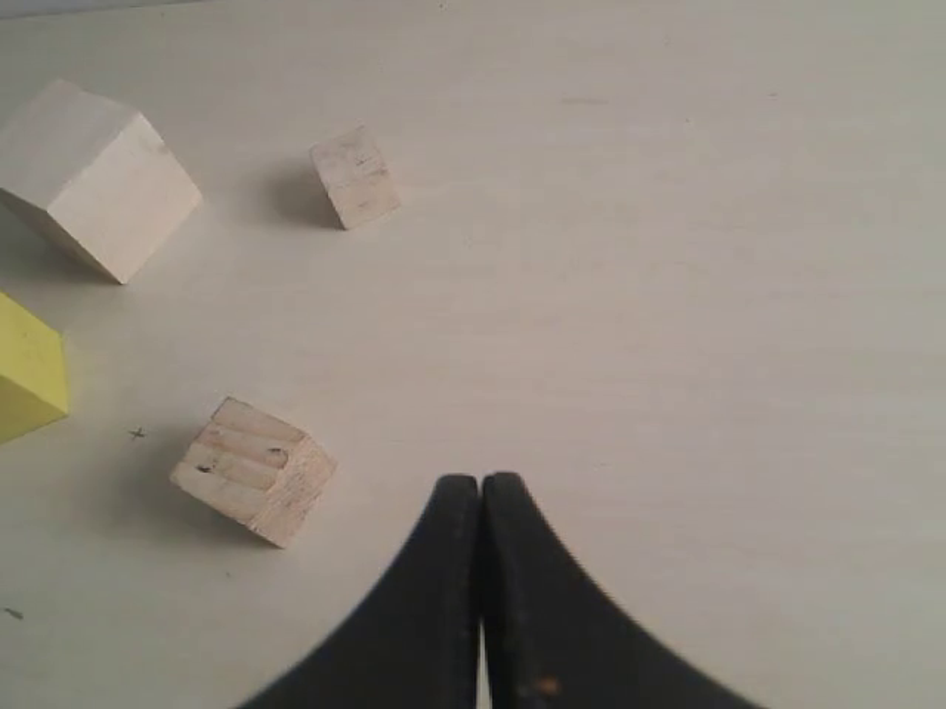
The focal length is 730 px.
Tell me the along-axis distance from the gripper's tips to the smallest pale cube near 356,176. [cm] about 34.7cm
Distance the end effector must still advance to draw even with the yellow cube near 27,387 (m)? about 0.269m
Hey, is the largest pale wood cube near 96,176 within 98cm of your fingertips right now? yes
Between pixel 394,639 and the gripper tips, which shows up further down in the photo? pixel 394,639
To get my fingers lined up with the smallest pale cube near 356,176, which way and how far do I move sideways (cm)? 6.7cm to the left
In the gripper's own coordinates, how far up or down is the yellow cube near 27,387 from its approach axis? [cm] 9.9cm down
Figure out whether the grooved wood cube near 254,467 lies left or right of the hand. left
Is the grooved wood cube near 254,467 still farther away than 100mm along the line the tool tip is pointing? yes
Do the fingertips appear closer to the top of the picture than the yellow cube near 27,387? no
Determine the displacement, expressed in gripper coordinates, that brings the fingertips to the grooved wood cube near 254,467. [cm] 10.2cm to the left, then 11.0cm down, then 20.2cm forward
